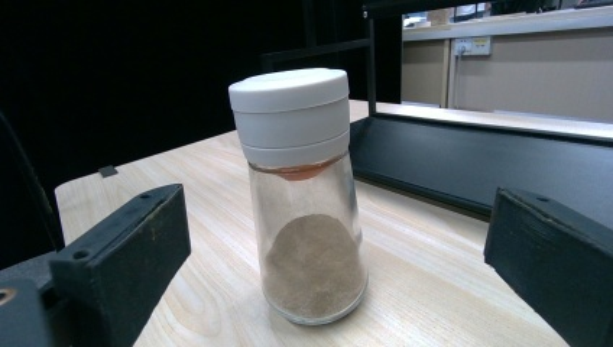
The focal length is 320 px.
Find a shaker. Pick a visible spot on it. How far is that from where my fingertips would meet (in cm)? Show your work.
Where the fingertips would meet: pixel (330, 191), depth ≈ 11.2 cm
Shaker: pixel (307, 195), depth ≈ 15.4 cm
Forward = object depth - fingertip depth = 15.4 - 11.2 = 4.2 cm
Right of the fingertips ≈ -0.8 cm
Down from the fingertips ≈ 0.4 cm
Distance = √(forward² + right² + down²) = √(4.2² + (-0.8)² + 0.4²) = 4.3 cm
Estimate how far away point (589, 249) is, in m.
0.063
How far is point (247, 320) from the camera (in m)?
0.198
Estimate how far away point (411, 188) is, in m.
0.303
